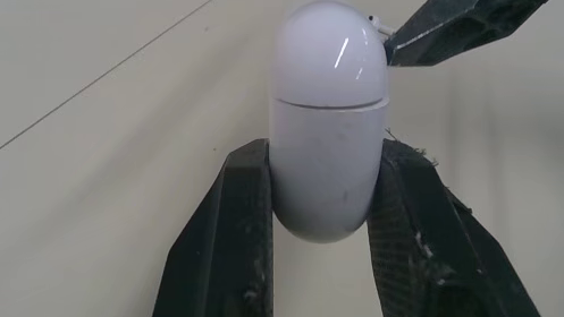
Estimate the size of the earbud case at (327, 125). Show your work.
Actual size ≈ 4.3 cm
Edges: (321, 242), (334, 3)
Size in pixels = √((334 - 321)² + (242 - 3)²) = 239 px
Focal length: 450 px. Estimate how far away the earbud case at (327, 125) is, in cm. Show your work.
Distance = focal length × actual size / size in pixels = 450 × 4.3 / 239 = 8.1 cm
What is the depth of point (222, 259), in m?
0.062
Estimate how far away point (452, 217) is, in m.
0.066
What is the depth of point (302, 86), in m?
0.072
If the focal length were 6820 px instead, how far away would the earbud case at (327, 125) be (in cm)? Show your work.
Distance = focal length × actual size / size in pixels = 6820 × 4.3 / 239 = 122.7 cm
